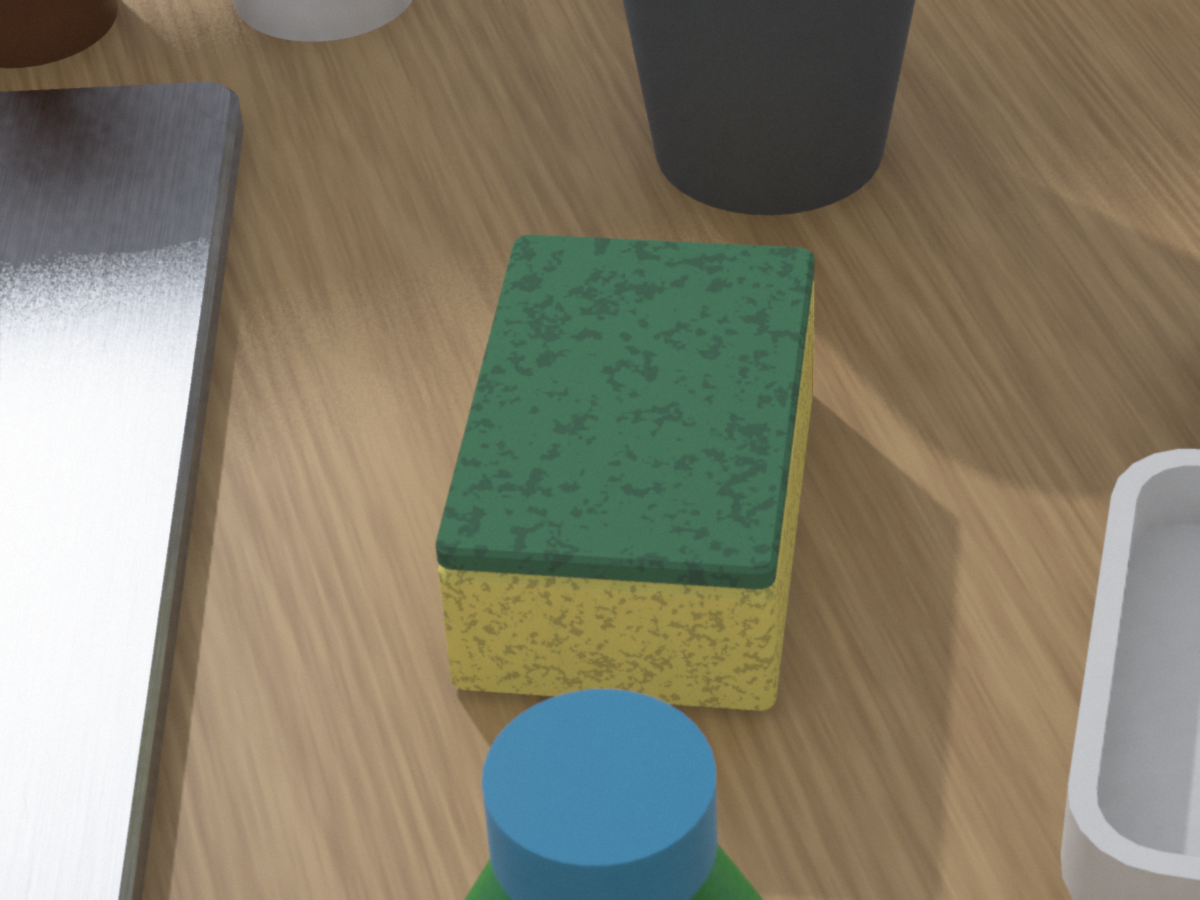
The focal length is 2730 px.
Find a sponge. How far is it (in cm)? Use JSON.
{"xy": [632, 472], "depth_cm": 53.0}
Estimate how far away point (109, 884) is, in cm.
49.5
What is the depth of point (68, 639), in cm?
54.2
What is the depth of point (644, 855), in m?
0.338
